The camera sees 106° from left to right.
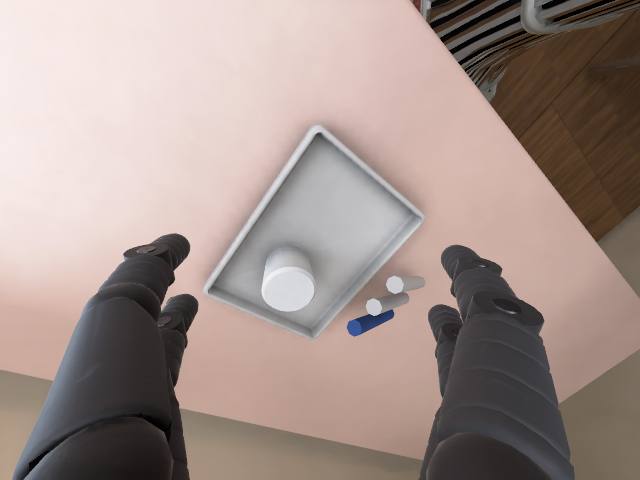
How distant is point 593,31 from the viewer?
1.103 m

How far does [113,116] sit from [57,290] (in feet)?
0.917

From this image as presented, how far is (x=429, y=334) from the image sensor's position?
540 millimetres

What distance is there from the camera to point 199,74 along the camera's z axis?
27.7cm

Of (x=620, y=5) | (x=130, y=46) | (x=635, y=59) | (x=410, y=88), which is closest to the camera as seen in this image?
(x=130, y=46)

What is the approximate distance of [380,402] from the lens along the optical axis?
62.8cm

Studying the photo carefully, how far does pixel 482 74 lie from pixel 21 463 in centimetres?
117.0

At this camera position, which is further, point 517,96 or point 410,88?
point 517,96

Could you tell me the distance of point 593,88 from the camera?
1218mm

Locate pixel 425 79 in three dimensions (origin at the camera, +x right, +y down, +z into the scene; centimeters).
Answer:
(13.9, -21.1, 31.6)

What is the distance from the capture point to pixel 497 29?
2.023ft

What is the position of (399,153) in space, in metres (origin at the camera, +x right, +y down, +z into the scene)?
(0.117, -0.127, 0.353)

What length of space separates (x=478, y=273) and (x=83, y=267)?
48.3 cm

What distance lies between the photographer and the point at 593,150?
1373mm

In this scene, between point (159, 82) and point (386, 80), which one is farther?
point (386, 80)

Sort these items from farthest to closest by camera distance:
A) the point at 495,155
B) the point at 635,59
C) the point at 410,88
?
the point at 635,59
the point at 495,155
the point at 410,88

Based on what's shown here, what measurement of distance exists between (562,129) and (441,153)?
1521 millimetres

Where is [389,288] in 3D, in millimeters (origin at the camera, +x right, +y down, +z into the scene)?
(86, 60, 299)

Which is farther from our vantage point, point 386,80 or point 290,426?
point 290,426

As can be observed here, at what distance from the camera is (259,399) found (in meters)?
0.545

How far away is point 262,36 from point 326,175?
6.77 inches

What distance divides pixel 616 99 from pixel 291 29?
1938 mm

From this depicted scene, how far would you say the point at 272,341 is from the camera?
1.556 feet
